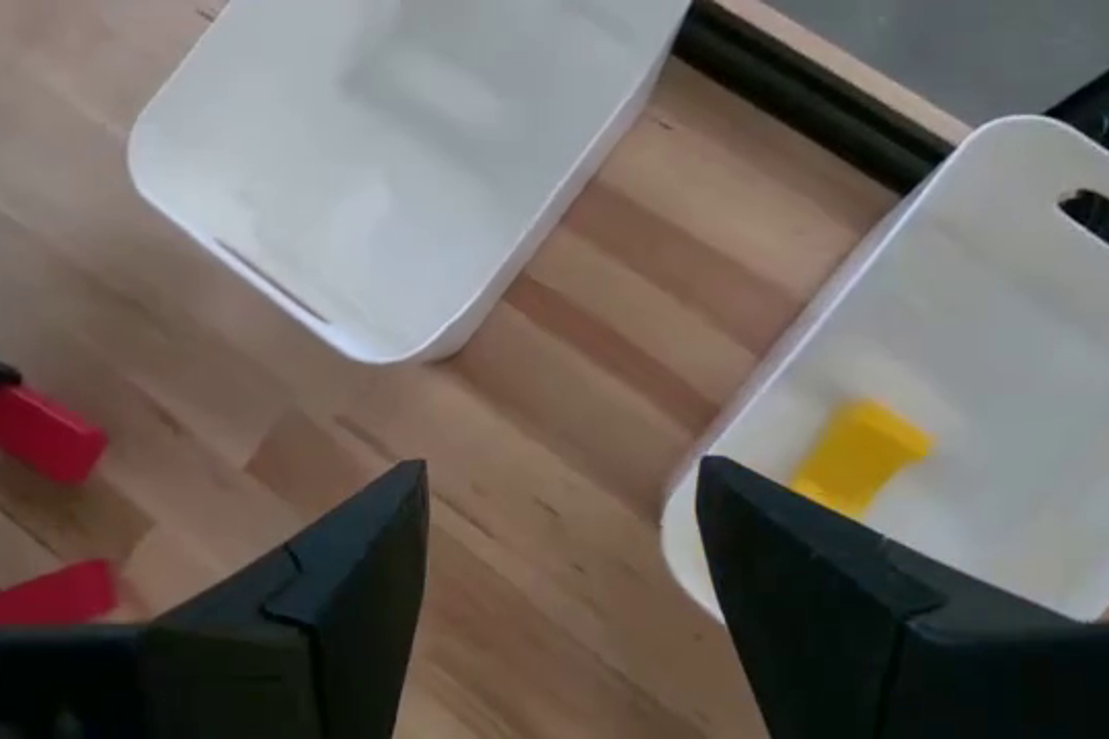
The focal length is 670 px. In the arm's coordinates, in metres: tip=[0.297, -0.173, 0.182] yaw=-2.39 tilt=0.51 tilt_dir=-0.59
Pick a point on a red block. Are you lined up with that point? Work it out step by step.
Red block: pixel (9, 413)
Going straight down, the gripper lands at: (583, 471)
Offset right in the picture ≈ -0.260 m
Offset up in the picture ≈ 0.024 m
Picture right, in the arm's axes = (cos(yaw), sin(yaw)) = (cos(-2.39), sin(-2.39)) = (-0.731, -0.683)
Picture up, in the arm's axes = (-sin(yaw), cos(yaw)) = (0.683, -0.731)
Move = offset right * picture right + offset up * picture up = -0.260 * (-0.731, -0.683) + 0.024 * (0.683, -0.731) = (0.206, 0.160) m
Goal = tip + move = (0.297, -0.173) + (0.206, 0.160) = (0.503, -0.013) m
Length of the move = sqrt(0.206^2 + 0.160^2) = 0.261 m
Lined up (within 0.02 m)? 0.261 >= 0.02, so no
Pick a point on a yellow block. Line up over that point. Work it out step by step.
Yellow block: pixel (871, 442)
Going straight down, the gripper lands at: (583, 471)
Offset right in the picture ≈ 0.117 m
Offset up in the picture ≈ 0.012 m
Picture right, in the arm's axes = (cos(yaw), sin(yaw)) = (cos(-2.39), sin(-2.39)) = (-0.731, -0.683)
Picture up, in the arm's axes = (-sin(yaw), cos(yaw)) = (0.683, -0.731)
Move = offset right * picture right + offset up * picture up = 0.117 * (-0.731, -0.683) + 0.012 * (0.683, -0.731) = (-0.077, -0.089) m
Goal = tip + move = (0.297, -0.173) + (-0.077, -0.089) = (0.220, -0.262) m
Length of the move = sqrt((-0.077)^2 + (-0.089)^2) = 0.118 m
Already lined up (within 0.02 m)? 0.118 >= 0.02, so no
